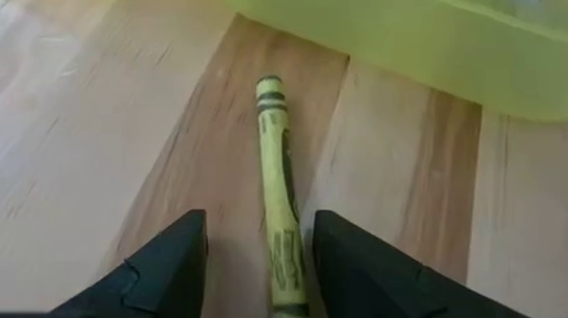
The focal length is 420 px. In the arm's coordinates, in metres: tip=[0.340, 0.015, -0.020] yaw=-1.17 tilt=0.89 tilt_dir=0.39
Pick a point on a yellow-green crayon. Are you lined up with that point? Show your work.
Yellow-green crayon: at (278, 217)
Spot straight below the gripper: (265, 233)
Error right in the picture ≈ 0.002 m
Error up in the picture ≈ -0.001 m
Picture right, in the arm's axes = (cos(yaw), sin(yaw)) = (cos(-1.17), sin(-1.17)) = (0.390, -0.921)
Picture up, in the arm's axes = (-sin(yaw), cos(yaw)) = (0.921, 0.390)
Move = error right × picture right + error up × picture up = 0.002 × (0.390, -0.921) + (-0.001) × (0.921, 0.390) = (0.000, -0.002) m
New position = tip + move = (0.340, 0.015) + (0.000, -0.002) = (0.340, 0.013) m
Length of the move = √(0.000² + (-0.002)²) = 0.002 m
Lined up (within 0.02 m)? 0.002 < 0.02, so yes
